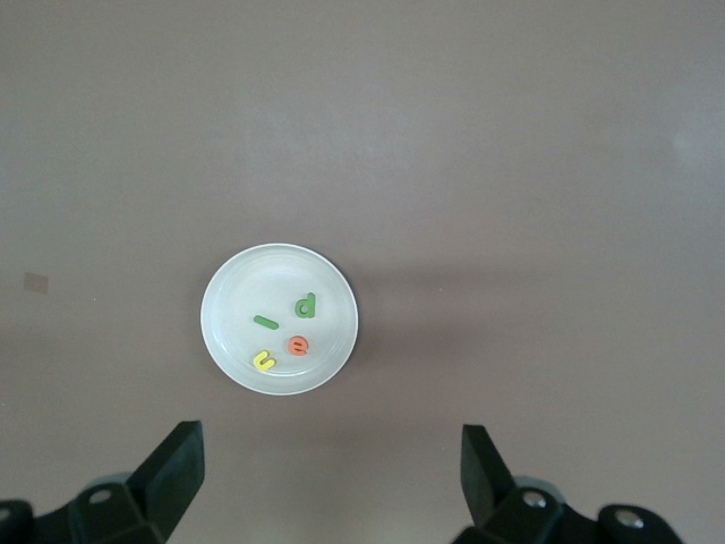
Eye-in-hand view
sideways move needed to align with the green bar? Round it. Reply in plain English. My estimate is 5 inches left.
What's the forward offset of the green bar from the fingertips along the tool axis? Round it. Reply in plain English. Approximately 16 inches.
